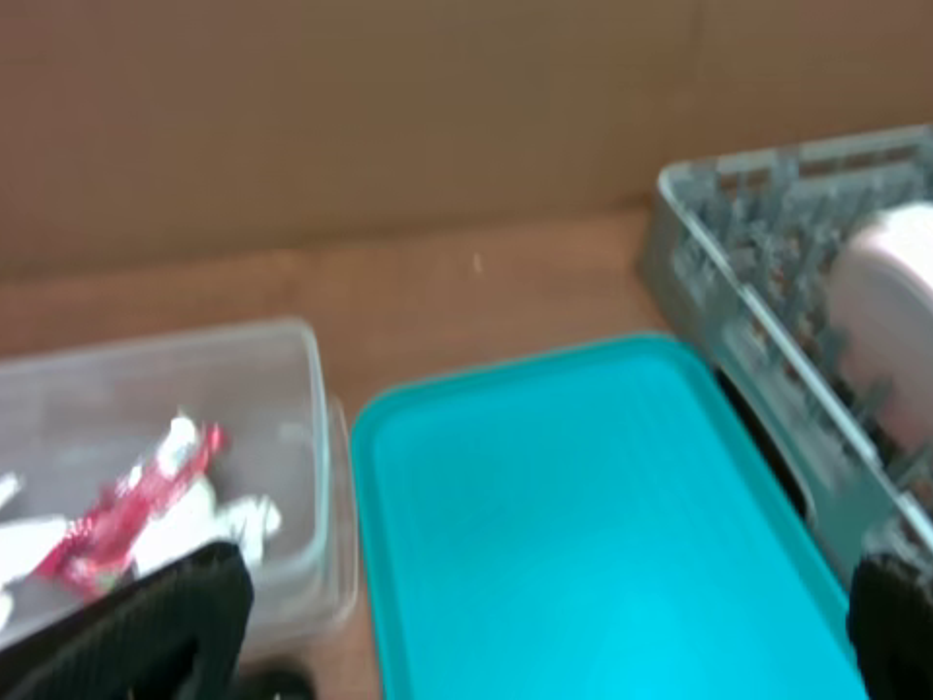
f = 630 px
1. From fingertips to the red wrapper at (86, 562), what's the distance?
~44.0 centimeters
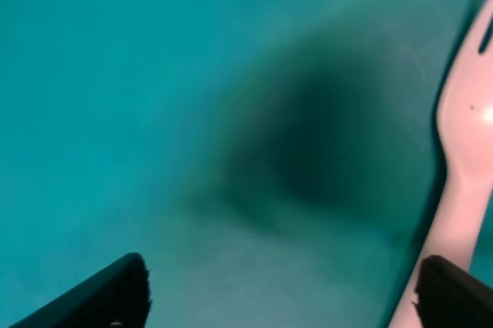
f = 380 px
2. From fingertips to the fork, what's the distance?
~7.5 centimeters
